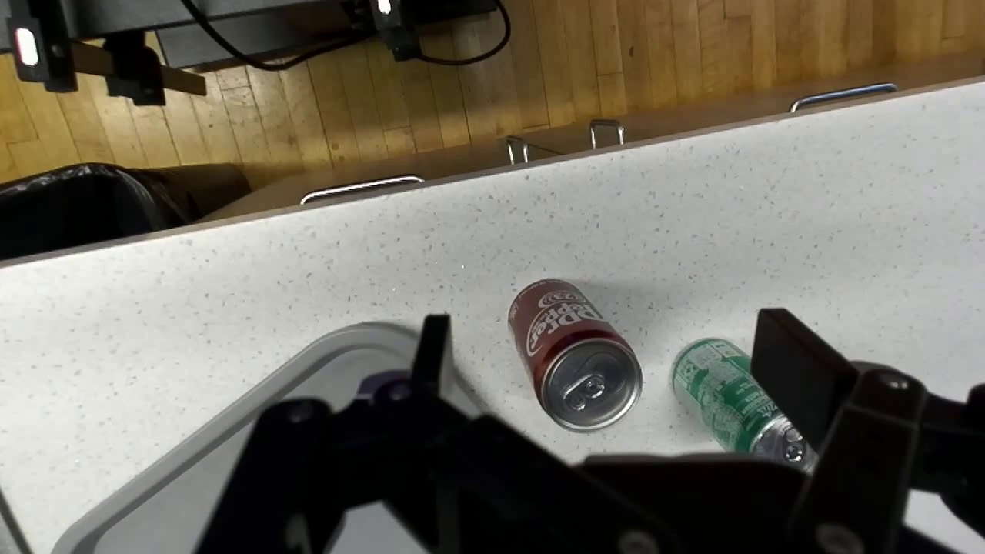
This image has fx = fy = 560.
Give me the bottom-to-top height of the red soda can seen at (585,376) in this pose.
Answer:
As it sits, the red soda can seen at (585,376) is 0.102 meters tall.
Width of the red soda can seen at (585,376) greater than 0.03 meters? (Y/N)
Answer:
Y
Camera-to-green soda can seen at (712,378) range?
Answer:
The picture puts the green soda can seen at (712,378) at a depth of 0.367 meters.
